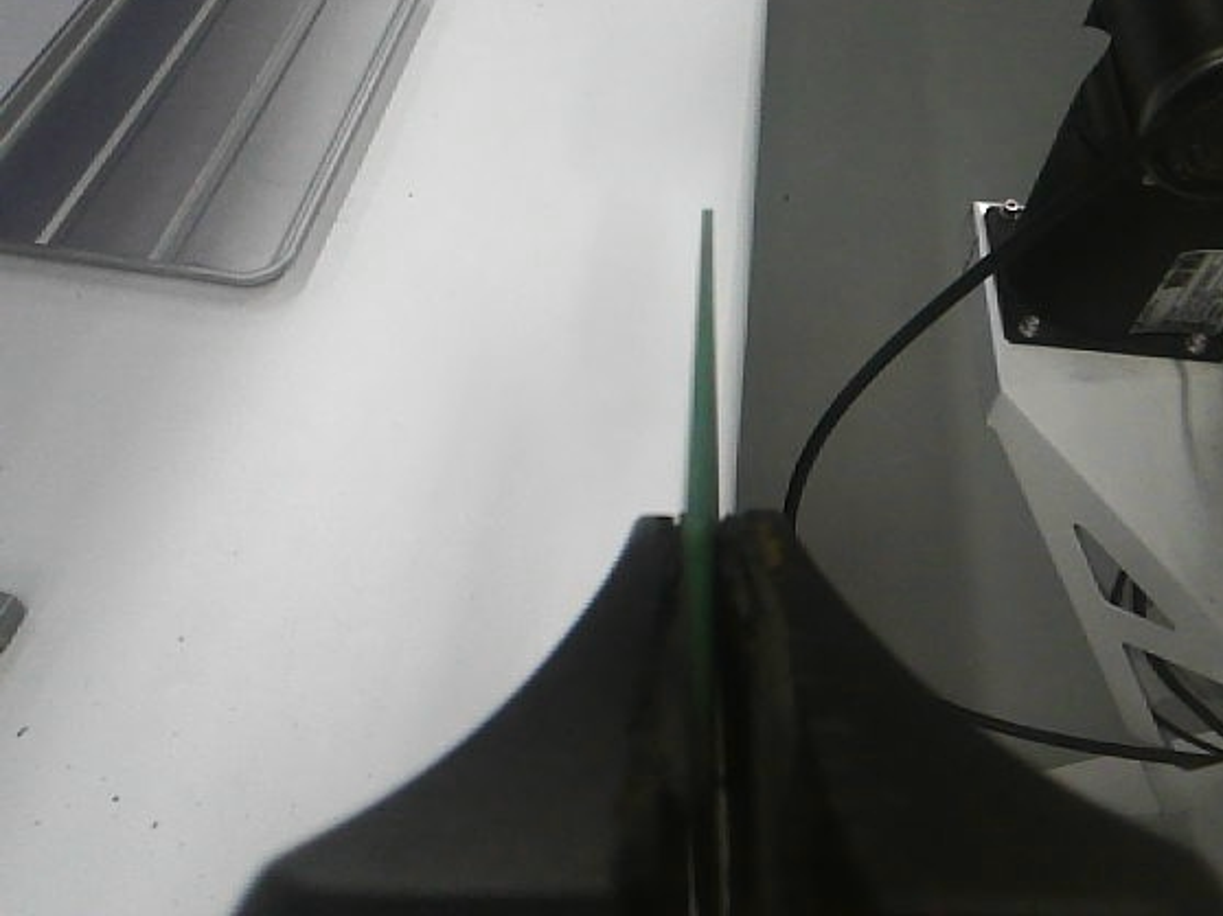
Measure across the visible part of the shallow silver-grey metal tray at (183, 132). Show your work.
Real size: about 14.8 cm
Edge pixels: (25, 74), (365, 131)
Size in pixels = sqrt((365 - 25)^2 + (131 - 74)^2) = 345 px
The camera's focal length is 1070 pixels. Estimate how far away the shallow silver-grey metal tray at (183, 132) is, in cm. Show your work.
Depth = focal length * real size / size in pixels = 1070 * 14.8 / 345 = 45.9 cm
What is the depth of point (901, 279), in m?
1.474
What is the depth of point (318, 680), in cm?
33.2
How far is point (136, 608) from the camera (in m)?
0.340
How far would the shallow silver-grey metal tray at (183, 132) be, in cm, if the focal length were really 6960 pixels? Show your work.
Depth = focal length * real size / size in pixels = 6960 * 14.8 / 345 = 298.6 cm
